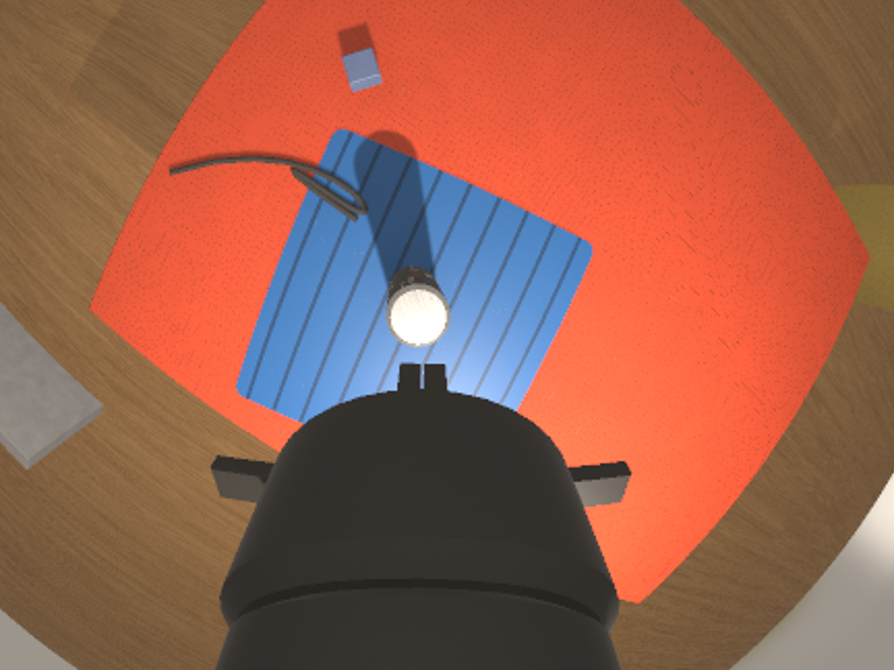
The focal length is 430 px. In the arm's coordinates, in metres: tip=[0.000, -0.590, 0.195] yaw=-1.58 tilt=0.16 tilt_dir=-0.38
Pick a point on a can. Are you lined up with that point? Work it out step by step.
Can: pixel (416, 307)
Going straight down, the gripper lands at: (409, 290)
Error right in the image ≈ 0.006 m
Error up in the image ≈ -0.014 m
Image right, in the arm's axes = (cos(yaw), sin(yaw)) = (cos(-1.58), sin(-1.58)) = (-0.009, -1.000)
Image up, in the arm's axes = (-sin(yaw), cos(yaw)) = (1.000, -0.009)
Move = error right × image right + error up × image up = 0.006 × (-0.009, -1.000) + (-0.014) × (1.000, -0.009) = (-0.014, -0.006) m
New position = tip + move = (0.000, -0.590) + (-0.014, -0.006) = (-0.014, -0.596) m
Length of the move = √((-0.014)² + (-0.006)²) = 0.015 m
Lined up (within 0.02 m)? 0.015 < 0.02, so yes
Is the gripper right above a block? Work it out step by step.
Block: pixel (363, 69)
Going straight down, the gripper lands at: (409, 290)
Error right in the image ≈ -0.050 m
Error up in the image ≈ 0.214 m
Image right, in the arm's axes = (cos(yaw), sin(yaw)) = (cos(-1.58), sin(-1.58)) = (-0.009, -1.000)
Image up, in the arm's axes = (-sin(yaw), cos(yaw)) = (1.000, -0.009)
Move = error right × image right + error up × image up = -0.050 × (-0.009, -1.000) + 0.214 × (1.000, -0.009) = (0.214, 0.048) m
New position = tip + move = (0.000, -0.590) + (0.214, 0.048) = (0.214, -0.542) m
Length of the move = √(0.214² + 0.048²) = 0.219 m
Lined up (within 0.02 m)? 0.219 ≥ 0.02, so no
